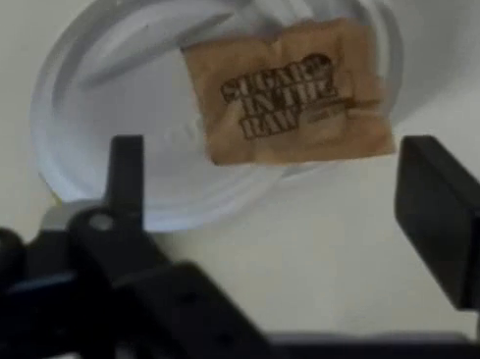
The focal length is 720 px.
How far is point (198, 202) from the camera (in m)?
0.285
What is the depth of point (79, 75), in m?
0.256
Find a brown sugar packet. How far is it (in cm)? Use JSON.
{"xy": [293, 93], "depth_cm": 22.3}
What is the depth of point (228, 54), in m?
0.230
